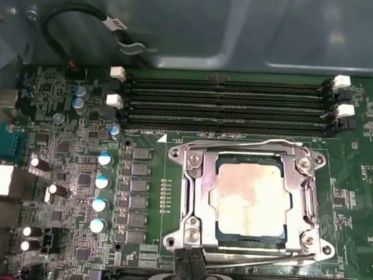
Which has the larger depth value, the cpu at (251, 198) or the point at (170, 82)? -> Looking at the cpu at (251, 198) and the point at (170, 82), the one further back is the point at (170, 82).
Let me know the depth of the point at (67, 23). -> Along the camera's viewing axis, the point at (67, 23) is 163mm out.
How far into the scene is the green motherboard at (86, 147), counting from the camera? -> Relative to the camera, the green motherboard at (86, 147) sits at a depth of 188mm.
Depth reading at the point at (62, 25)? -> From the viewpoint of this photo, the point at (62, 25) is 165mm away.
